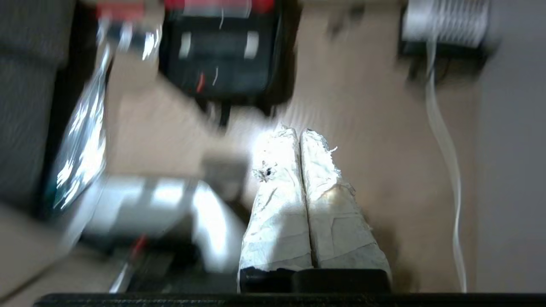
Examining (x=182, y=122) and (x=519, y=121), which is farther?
(x=182, y=122)

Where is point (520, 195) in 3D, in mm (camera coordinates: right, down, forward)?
(533, 87, 577)

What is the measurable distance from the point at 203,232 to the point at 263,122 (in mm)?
375

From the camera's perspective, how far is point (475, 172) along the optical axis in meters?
0.73

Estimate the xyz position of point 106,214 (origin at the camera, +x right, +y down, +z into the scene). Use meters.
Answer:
(-0.350, 0.127, 0.579)

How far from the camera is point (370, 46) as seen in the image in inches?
31.73

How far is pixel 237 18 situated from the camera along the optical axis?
27.18 inches

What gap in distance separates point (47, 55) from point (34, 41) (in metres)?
0.05

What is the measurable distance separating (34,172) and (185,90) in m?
0.50

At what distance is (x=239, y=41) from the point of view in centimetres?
68.8

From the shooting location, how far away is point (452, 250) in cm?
72.4

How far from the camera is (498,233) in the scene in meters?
0.64

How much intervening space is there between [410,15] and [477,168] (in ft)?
1.49

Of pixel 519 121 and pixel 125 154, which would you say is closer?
pixel 519 121

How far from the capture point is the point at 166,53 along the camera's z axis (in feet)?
2.33

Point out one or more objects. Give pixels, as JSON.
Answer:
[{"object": "blurred bag", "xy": [283, 63]}]

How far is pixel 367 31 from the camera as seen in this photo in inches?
31.87
